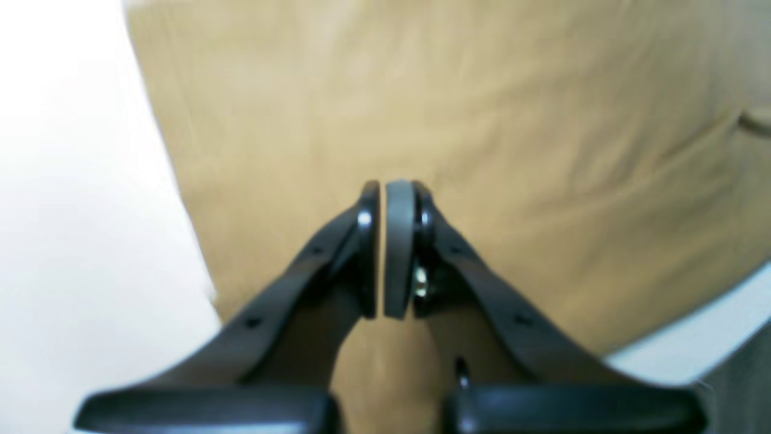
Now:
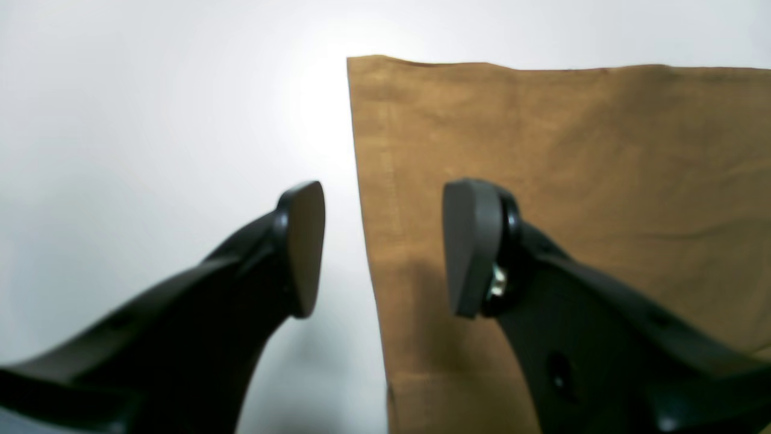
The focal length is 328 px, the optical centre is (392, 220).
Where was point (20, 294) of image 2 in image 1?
out of view
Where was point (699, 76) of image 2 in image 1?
out of view
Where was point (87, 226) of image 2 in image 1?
out of view
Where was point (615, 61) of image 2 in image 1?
out of view
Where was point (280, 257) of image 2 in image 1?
on the gripper
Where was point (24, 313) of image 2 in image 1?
out of view
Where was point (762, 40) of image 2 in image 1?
out of view
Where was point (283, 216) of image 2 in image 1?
moved
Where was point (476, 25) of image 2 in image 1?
out of view
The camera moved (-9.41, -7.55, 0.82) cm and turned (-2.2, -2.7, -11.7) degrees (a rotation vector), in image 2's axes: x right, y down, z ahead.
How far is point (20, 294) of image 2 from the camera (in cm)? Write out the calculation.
In image 1: out of view, so can't triangulate
Estimated depth ≈ 18.5 cm
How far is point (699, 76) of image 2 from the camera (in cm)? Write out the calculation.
In image 1: out of view, so can't triangulate
Estimated depth ≈ 19.4 cm
